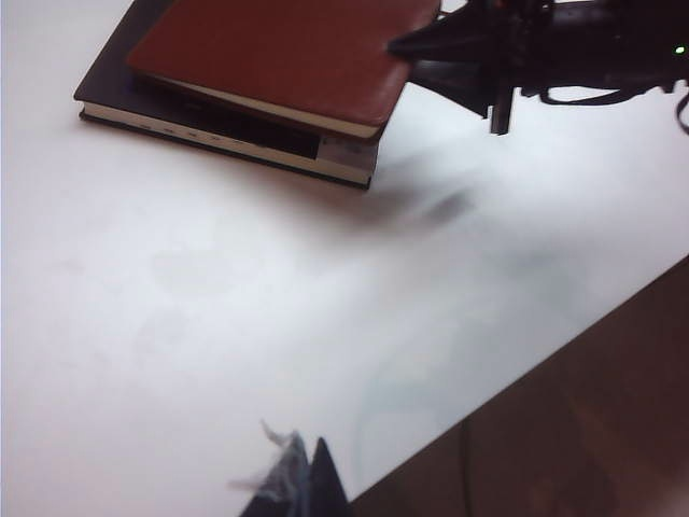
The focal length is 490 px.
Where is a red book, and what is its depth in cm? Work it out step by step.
Location: (309, 64)
Edge pixels: (134, 70), (409, 70)
Apparent size = 409 − 134 = 275 px
Actual size ≈ 21.9 cm
Depth = focal length × actual size / apparent size = 490 × 21.9 / 275 = 39.0 cm
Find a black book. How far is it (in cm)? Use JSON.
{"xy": [118, 99], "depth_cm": 39.3}
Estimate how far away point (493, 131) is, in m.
0.419
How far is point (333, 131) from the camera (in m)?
0.371
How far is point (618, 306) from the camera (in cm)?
43.5
